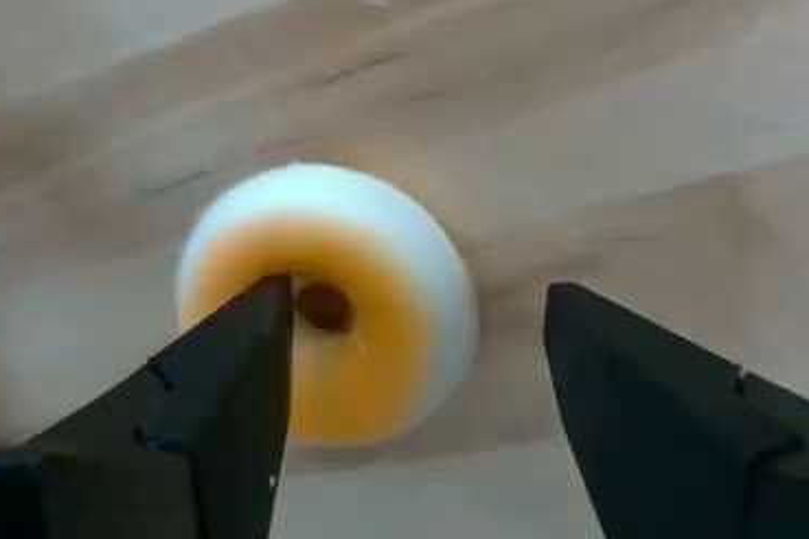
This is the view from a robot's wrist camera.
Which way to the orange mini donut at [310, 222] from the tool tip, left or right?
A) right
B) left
B) left
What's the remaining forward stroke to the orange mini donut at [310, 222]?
15mm
